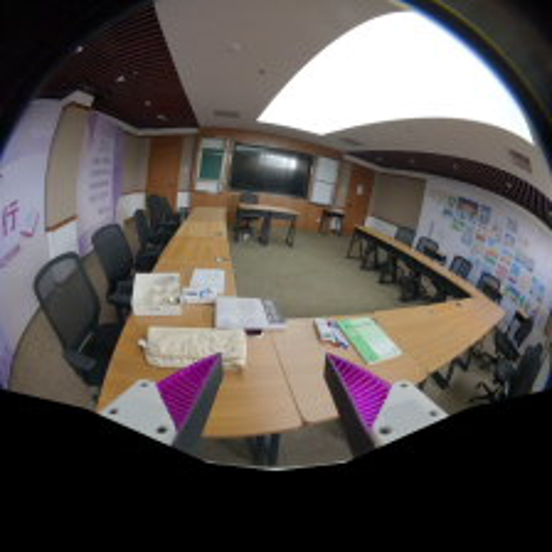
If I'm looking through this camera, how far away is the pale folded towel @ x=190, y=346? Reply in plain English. 0.65 m, roughly.
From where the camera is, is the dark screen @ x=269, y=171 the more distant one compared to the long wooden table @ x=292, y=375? yep
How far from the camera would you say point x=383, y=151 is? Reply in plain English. Close to 4.20 m.
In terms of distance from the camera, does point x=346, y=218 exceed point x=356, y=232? yep
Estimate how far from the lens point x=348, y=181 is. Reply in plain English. Its depth is about 6.27 m.
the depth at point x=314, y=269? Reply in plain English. 3.60 m, roughly.
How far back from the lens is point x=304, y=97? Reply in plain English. Approximately 2.19 m.
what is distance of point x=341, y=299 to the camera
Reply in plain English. Its depth is about 2.80 m.
